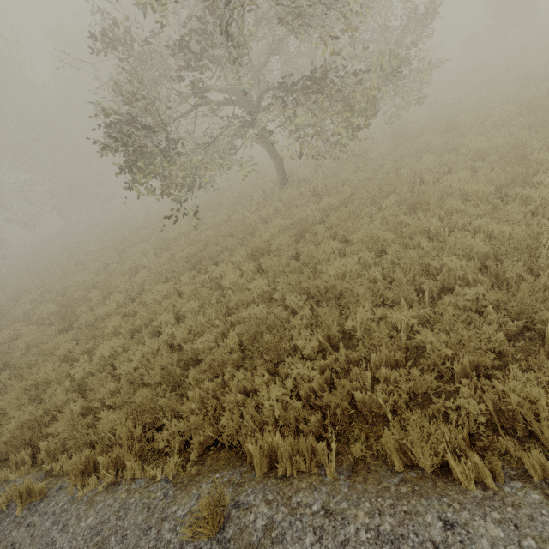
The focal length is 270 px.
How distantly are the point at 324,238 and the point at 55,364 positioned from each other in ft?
25.4

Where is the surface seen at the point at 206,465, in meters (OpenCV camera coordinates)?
(-0.93, 2.61, 3.76)

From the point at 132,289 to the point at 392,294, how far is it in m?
8.93

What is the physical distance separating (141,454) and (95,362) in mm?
3132

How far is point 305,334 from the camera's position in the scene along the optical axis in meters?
4.96

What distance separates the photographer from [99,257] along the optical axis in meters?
14.5

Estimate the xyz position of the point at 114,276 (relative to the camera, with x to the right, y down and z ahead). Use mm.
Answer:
(-6812, 91, 11688)

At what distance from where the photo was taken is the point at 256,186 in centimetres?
1501

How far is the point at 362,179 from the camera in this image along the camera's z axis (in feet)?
32.6

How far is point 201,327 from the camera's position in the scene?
589 centimetres

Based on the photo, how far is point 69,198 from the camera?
29.5 metres

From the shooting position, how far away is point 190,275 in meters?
8.86

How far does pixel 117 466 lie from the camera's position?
4145 millimetres

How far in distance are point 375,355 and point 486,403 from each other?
51.8 inches

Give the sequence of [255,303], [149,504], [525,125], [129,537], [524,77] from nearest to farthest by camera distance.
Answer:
[129,537]
[149,504]
[255,303]
[525,125]
[524,77]

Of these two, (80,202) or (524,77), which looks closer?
(524,77)

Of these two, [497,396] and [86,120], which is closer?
[497,396]

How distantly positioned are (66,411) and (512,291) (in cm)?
824

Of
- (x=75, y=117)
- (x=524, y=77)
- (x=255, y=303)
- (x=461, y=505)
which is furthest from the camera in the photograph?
(x=75, y=117)

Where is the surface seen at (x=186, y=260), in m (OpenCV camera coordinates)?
(-3.26, -0.53, 10.19)

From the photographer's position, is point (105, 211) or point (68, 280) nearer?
point (68, 280)

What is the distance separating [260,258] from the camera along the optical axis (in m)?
8.61

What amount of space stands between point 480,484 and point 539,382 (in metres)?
1.32
